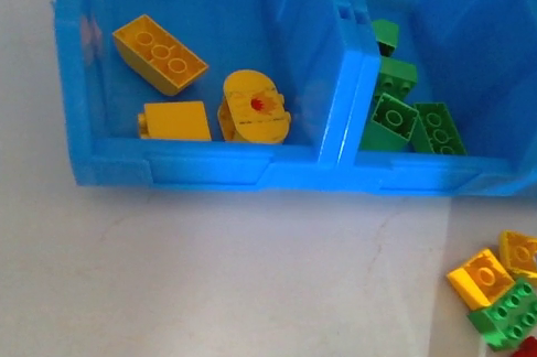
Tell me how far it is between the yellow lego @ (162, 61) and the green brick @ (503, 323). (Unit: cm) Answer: About 30.0 cm.
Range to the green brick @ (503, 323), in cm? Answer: About 29.8 cm.
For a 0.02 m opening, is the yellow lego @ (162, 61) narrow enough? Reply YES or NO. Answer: NO.
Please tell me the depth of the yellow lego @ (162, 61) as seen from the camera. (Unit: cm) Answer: About 30.4 cm.
